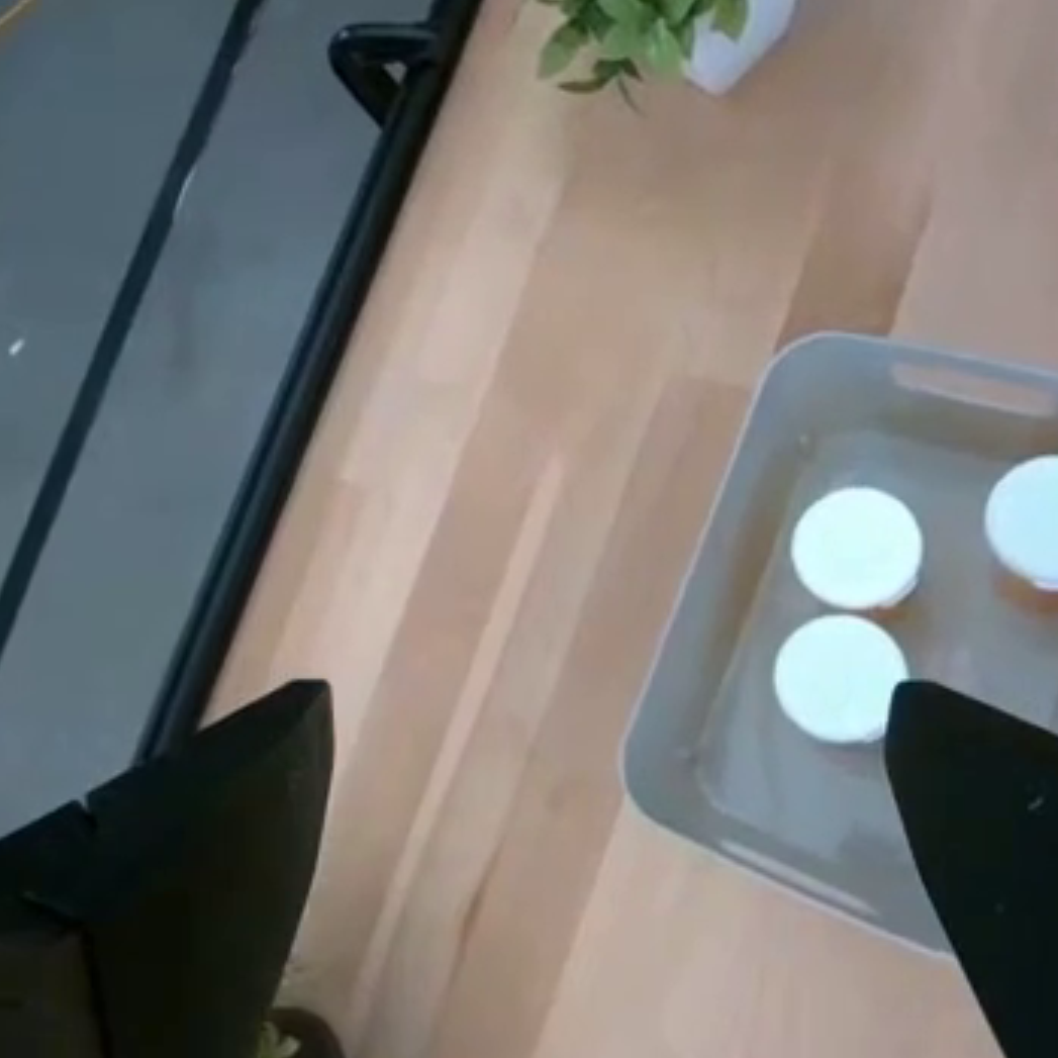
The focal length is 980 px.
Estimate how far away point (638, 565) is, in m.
0.468
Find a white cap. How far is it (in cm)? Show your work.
Pixel: (838, 659)
Opposite edges: (774, 679), (901, 679)
Span in pixels = 901 − 774 = 127 px
Real span ≈ 4.5 cm
Distance from the camera = focal length × real span / span in pixels = 980 × 4.5 / 127 = 34.7 cm
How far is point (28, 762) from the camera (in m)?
1.782
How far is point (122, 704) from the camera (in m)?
1.727
